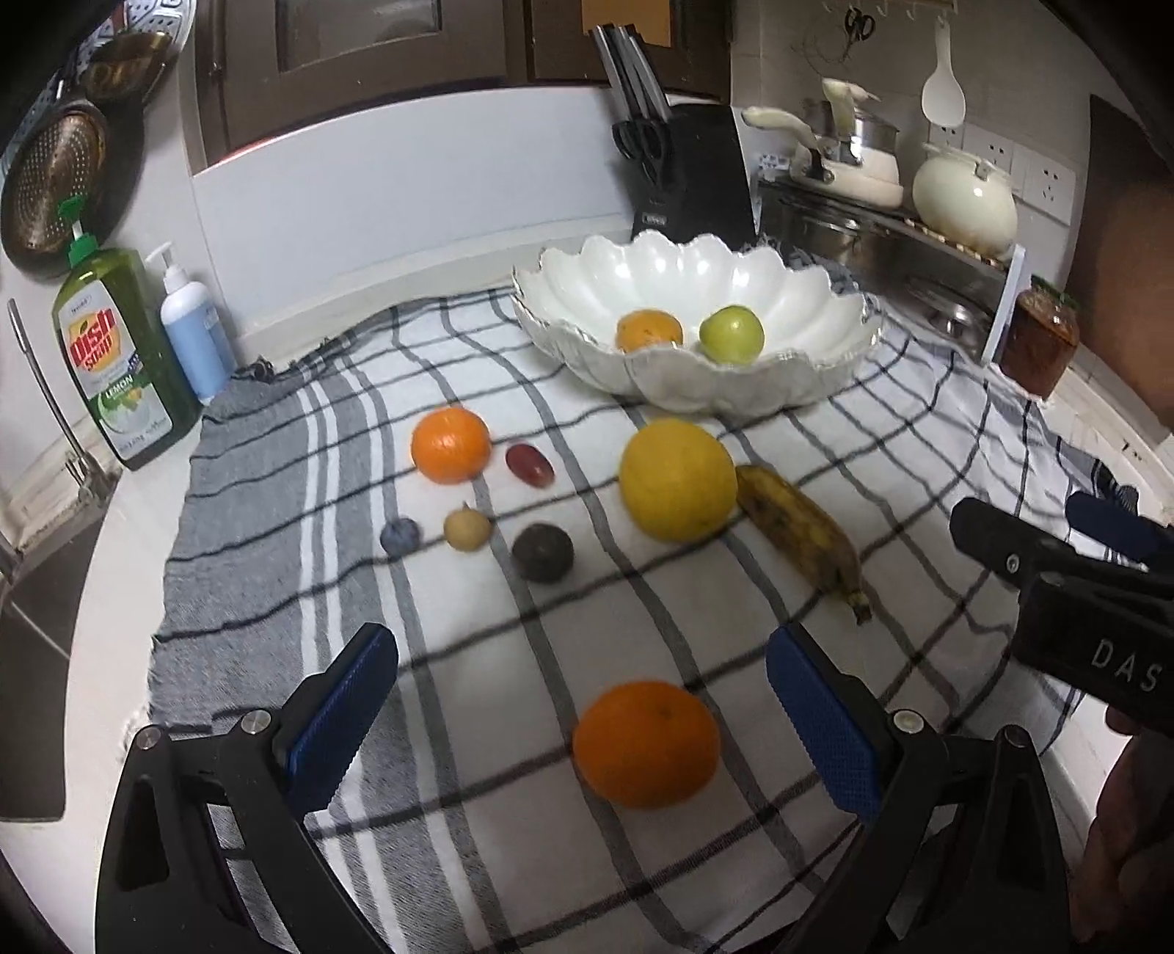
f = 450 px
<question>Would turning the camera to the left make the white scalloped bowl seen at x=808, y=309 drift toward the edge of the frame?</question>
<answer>yes</answer>
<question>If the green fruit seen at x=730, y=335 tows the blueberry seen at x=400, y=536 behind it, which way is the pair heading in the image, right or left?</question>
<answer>right</answer>
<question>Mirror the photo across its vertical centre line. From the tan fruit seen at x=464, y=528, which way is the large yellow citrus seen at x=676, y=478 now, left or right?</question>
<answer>left</answer>
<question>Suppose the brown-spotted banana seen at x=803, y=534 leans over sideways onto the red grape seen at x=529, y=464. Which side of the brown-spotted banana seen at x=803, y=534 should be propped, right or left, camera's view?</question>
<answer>left</answer>
